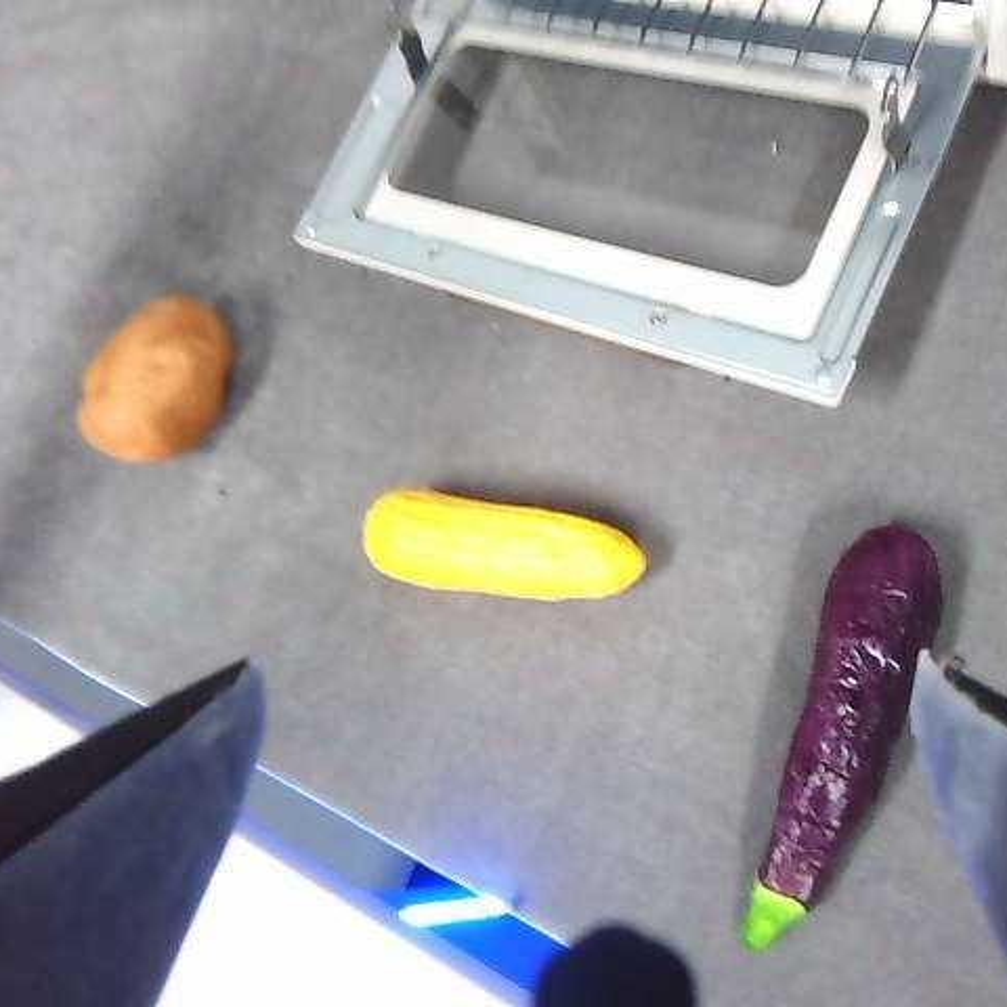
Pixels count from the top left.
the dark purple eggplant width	3.7 cm.
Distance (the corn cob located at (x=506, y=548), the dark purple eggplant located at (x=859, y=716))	16.1 cm.
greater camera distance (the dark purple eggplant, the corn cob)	The corn cob.
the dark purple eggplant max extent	15.0 cm.
